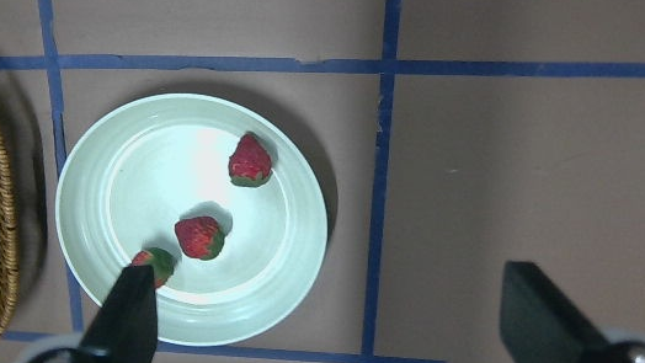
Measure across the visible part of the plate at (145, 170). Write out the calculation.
True span ≈ 19.3 cm
Edge pixels: (73, 150), (311, 283)
Apparent span = √((311 − 73)² + (283 − 150)²) = 273 px
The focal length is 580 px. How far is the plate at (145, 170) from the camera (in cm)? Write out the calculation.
Depth = focal length × true span / apparent span = 580 × 19.3 / 273 = 41.0 cm
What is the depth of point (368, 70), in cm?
38.9
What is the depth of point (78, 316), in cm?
47.1
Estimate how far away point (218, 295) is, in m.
0.440
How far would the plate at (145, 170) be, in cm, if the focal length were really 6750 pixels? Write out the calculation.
Depth = focal length × true span / apparent span = 6750 × 19.3 / 273 = 477.2 cm
